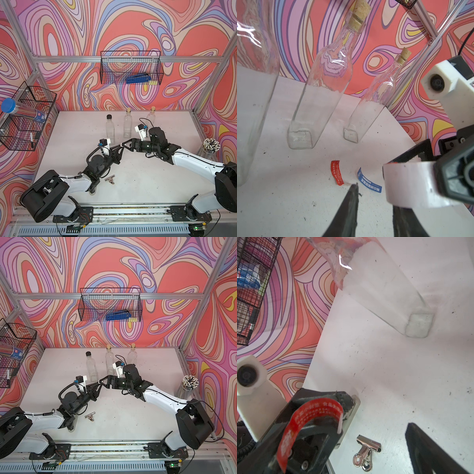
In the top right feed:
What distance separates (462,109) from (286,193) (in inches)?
11.05

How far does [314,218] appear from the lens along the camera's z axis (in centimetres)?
22.8

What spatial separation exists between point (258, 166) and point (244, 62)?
0.607 ft

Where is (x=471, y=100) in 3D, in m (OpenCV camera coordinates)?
(0.122, -0.018, 0.123)

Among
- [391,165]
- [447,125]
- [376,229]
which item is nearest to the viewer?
[391,165]

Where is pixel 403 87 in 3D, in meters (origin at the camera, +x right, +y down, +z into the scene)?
(0.314, -0.183, 0.811)

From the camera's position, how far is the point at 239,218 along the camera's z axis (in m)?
0.194

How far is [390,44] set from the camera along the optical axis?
61.4 cm

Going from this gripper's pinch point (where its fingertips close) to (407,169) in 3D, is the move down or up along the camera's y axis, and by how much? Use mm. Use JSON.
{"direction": "up", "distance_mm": 22}

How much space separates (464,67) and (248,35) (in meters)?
0.206

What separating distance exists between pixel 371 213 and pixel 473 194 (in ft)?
0.850

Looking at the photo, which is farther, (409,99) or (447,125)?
(409,99)

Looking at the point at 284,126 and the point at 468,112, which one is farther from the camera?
the point at 284,126

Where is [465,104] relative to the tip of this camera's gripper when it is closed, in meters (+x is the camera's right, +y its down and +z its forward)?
(0.107, -0.064, 0.035)

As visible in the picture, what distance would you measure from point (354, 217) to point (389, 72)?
0.965 ft

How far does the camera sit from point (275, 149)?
0.927ft

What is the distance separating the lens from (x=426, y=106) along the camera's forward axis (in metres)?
0.690

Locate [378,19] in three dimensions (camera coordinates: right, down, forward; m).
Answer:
(0.094, -0.372, 0.517)

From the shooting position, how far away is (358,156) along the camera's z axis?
0.377 meters

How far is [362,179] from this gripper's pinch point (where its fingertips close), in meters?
0.246

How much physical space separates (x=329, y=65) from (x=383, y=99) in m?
0.164

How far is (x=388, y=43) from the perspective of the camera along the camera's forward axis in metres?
0.603

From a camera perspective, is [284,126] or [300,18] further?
[300,18]

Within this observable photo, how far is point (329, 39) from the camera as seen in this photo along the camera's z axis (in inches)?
19.62

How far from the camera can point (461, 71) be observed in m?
0.130

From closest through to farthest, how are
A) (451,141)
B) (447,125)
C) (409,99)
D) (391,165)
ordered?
(391,165) < (451,141) < (447,125) < (409,99)

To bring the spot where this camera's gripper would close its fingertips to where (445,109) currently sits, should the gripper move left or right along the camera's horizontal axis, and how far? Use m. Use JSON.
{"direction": "right", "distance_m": 0.100}
